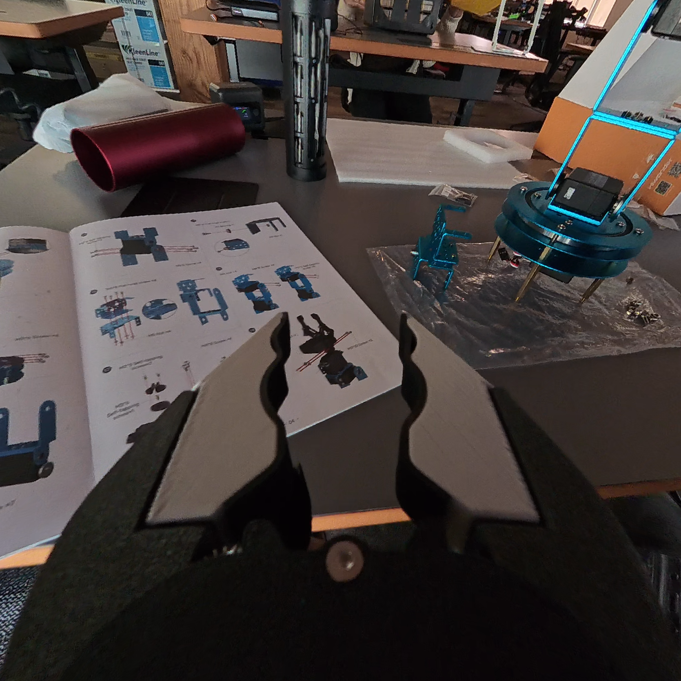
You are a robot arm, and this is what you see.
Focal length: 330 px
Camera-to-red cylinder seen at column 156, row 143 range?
I'd say 38.1 cm.

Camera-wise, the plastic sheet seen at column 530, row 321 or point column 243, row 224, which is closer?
The plastic sheet seen at column 530, row 321, I think.

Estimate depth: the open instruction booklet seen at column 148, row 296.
The open instruction booklet seen at column 148, row 296 sits about 26.7 cm away.

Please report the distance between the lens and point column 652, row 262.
It's 38.9 cm away.

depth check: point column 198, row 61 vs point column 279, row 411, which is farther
Point column 198, row 61, it's more distant.

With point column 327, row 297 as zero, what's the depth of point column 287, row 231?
Point column 287, row 231 sits 6.8 cm further back.

